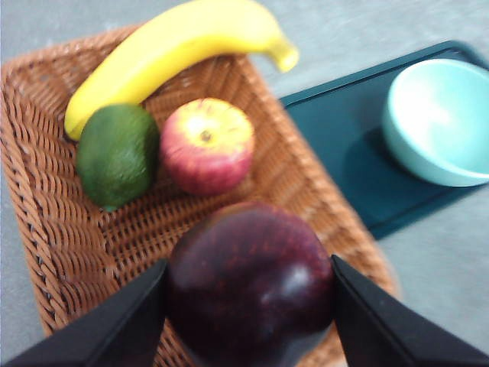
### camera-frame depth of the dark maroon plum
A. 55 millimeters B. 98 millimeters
B

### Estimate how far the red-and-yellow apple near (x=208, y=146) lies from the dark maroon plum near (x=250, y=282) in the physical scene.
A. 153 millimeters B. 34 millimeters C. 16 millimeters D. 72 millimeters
A

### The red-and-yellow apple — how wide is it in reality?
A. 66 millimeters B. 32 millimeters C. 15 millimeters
A

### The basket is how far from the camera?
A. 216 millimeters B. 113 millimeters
A

